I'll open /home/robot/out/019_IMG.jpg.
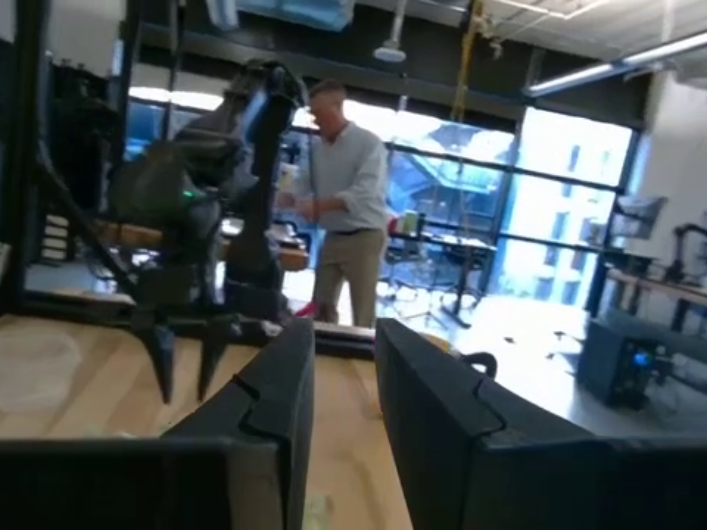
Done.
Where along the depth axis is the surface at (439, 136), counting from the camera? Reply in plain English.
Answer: From the look of it, the surface at (439, 136) is 15.3 feet from the camera.
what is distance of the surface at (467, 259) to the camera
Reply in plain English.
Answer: From the viewpoint of this photo, the surface at (467, 259) is 15.2 feet away.
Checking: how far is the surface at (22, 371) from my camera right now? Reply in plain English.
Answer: The z-distance from the camera to the surface at (22, 371) is 1.5 feet.
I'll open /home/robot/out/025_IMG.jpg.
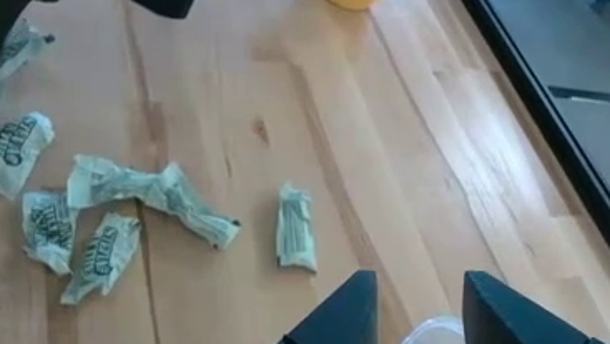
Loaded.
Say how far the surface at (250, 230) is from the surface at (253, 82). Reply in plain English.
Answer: Measured in 3D, the distance from the surface at (250, 230) to the surface at (253, 82) is 0.4 feet.
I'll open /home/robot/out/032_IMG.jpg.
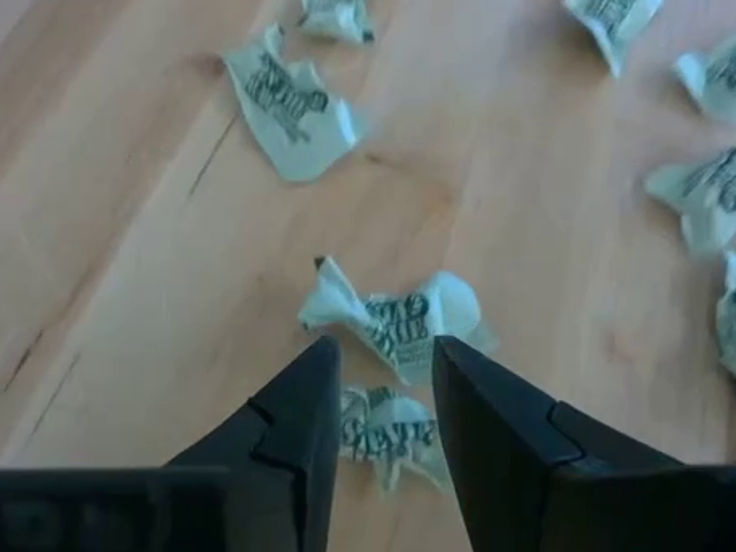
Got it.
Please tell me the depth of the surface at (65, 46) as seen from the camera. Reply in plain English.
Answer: The surface at (65, 46) lies at roughly 0.6 feet from the camera.
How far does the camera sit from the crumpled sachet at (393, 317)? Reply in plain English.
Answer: The camera sees the crumpled sachet at (393, 317) at a depth of 0.5 feet.
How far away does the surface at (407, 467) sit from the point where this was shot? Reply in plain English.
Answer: In this image, the depth of the surface at (407, 467) is roughly 0.4 feet.
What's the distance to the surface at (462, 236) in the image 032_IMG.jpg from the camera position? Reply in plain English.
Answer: The z-distance from the camera to the surface at (462, 236) in the image 032_IMG.jpg is 0.5 feet.
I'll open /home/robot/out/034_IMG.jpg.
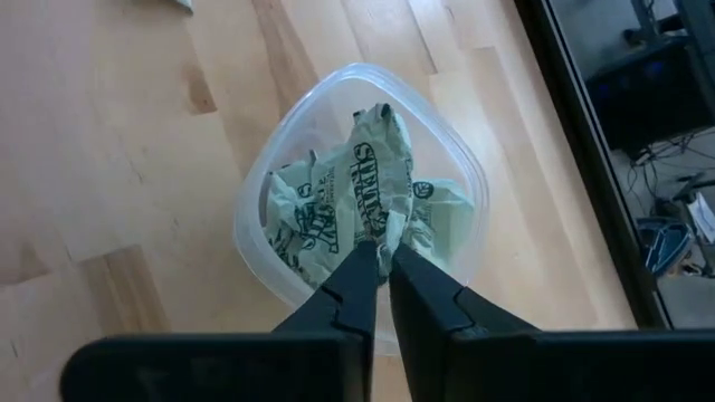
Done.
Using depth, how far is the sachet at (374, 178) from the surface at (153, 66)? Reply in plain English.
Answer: A straight line from the sachet at (374, 178) to the surface at (153, 66) would be 0.3 feet long.
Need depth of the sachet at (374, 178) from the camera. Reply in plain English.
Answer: In this image, the depth of the sachet at (374, 178) is roughly 0.4 feet.
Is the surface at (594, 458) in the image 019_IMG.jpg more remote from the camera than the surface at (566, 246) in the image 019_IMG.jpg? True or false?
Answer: false
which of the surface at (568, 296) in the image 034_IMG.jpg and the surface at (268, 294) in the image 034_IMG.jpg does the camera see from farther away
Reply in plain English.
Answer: Of the surface at (568, 296) in the image 034_IMG.jpg and the surface at (268, 294) in the image 034_IMG.jpg, the camera is farther from the surface at (568, 296) in the image 034_IMG.jpg.
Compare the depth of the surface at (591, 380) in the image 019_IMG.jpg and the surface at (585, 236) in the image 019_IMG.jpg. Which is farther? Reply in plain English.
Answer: Of the surface at (591, 380) in the image 019_IMG.jpg and the surface at (585, 236) in the image 019_IMG.jpg, the one farther from the camera is the surface at (585, 236) in the image 019_IMG.jpg.
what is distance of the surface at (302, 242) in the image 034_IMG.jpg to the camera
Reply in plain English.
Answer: The estimated depth of the surface at (302, 242) in the image 034_IMG.jpg from the camera is 0.4 feet.
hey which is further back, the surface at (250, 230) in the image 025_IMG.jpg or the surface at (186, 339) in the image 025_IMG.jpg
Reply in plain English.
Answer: Of the surface at (250, 230) in the image 025_IMG.jpg and the surface at (186, 339) in the image 025_IMG.jpg, the camera is farther from the surface at (250, 230) in the image 025_IMG.jpg.
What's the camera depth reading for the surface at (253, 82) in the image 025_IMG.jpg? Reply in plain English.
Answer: The camera is separated from the surface at (253, 82) in the image 025_IMG.jpg by 1.3 feet.
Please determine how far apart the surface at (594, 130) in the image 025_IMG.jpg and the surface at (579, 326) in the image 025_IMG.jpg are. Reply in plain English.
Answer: The segment joining the surface at (594, 130) in the image 025_IMG.jpg and the surface at (579, 326) in the image 025_IMG.jpg has a length of 7.2 feet.
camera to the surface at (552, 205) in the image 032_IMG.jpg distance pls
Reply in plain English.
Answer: The surface at (552, 205) in the image 032_IMG.jpg appears at a camera distance of 0.6 feet.
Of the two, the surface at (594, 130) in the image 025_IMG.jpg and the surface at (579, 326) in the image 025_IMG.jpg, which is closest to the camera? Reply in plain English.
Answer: The nearer to the camera, of the surface at (594, 130) in the image 025_IMG.jpg and the surface at (579, 326) in the image 025_IMG.jpg, is the surface at (579, 326) in the image 025_IMG.jpg.
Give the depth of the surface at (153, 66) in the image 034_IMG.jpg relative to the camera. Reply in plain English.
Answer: From the look of it, the surface at (153, 66) in the image 034_IMG.jpg is 0.5 feet from the camera.
